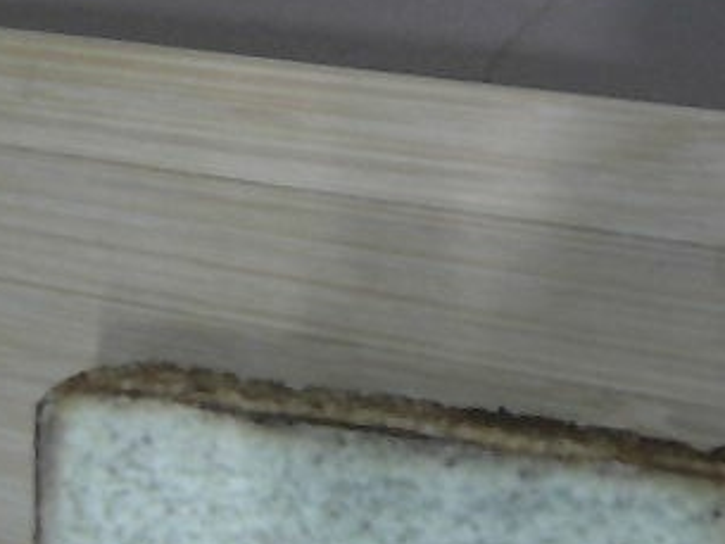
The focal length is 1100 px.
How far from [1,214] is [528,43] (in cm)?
9.3

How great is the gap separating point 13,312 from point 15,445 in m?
0.023

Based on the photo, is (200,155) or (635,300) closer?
(635,300)

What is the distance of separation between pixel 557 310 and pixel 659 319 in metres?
0.015

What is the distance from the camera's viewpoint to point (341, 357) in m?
0.173

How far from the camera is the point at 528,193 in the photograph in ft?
0.522

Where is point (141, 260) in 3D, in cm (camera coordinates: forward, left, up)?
(18.5, 3.5, 0.2)

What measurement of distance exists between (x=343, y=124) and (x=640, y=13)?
1.95 inches

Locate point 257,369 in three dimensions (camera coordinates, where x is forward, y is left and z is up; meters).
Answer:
(0.179, 0.016, -0.015)

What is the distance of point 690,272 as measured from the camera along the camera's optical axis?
5.95 inches

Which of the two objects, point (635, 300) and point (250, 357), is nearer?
point (635, 300)

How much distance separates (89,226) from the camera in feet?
0.617

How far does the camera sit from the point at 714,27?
162 millimetres

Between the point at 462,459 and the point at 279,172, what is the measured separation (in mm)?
54

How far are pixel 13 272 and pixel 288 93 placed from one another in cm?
5.9

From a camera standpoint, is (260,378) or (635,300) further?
(260,378)

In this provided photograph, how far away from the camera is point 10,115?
0.631 feet

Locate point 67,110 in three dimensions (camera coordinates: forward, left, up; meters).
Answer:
(0.188, 0.048, 0.027)

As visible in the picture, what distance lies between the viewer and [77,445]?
17.3cm

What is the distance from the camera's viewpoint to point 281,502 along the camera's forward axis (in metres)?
0.162

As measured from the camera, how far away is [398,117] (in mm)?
166
